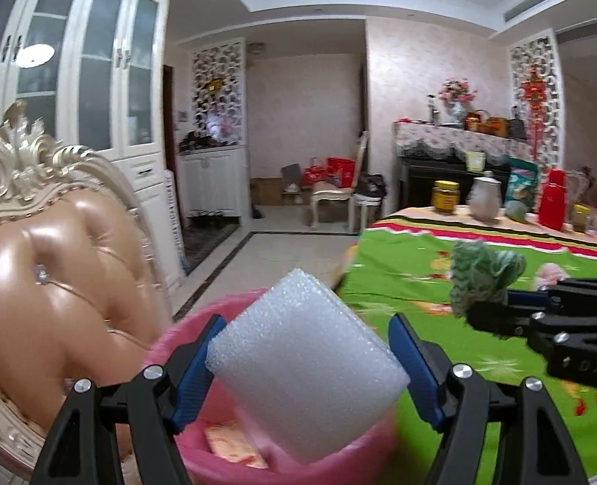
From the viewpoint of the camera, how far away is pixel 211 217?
10.868ft

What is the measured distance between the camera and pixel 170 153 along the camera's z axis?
9.576 feet

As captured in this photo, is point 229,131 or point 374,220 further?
point 229,131

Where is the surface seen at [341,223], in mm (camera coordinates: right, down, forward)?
(512, -224, 3198)

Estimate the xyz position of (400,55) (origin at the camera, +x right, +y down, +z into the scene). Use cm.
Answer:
(107.1, -203.8, 224.1)

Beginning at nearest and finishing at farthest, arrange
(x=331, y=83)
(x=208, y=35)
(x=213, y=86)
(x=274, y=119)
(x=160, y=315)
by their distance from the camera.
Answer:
(x=160, y=315) < (x=208, y=35) < (x=213, y=86) < (x=331, y=83) < (x=274, y=119)

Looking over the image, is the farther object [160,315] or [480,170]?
[480,170]

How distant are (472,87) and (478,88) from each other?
0.864ft

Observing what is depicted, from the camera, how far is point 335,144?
3.815m

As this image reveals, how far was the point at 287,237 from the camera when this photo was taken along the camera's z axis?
2.893m

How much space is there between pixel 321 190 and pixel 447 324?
106.23 inches

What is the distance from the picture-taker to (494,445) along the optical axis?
13.9cm

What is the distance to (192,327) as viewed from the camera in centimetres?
29.3

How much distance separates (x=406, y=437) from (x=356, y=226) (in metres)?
2.807

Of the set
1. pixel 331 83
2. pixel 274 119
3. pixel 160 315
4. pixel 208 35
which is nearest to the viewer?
pixel 160 315

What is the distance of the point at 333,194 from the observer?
9.307 ft

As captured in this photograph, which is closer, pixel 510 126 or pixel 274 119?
pixel 510 126

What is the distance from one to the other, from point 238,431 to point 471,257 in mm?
357

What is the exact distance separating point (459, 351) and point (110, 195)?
61.8 cm

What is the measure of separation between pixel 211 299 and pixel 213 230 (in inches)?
60.04

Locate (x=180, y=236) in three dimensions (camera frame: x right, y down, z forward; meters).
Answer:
(-0.965, -0.056, 2.047)

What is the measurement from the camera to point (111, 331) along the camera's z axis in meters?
0.304

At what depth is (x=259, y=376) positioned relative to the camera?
0.081 meters
